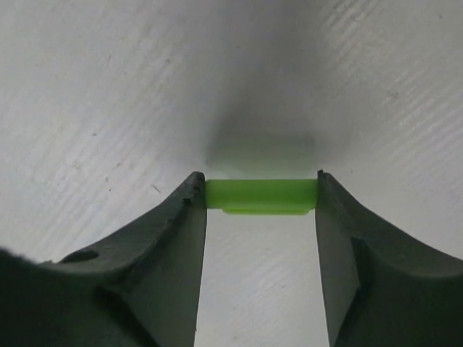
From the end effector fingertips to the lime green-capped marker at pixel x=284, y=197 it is 1.8 cm.
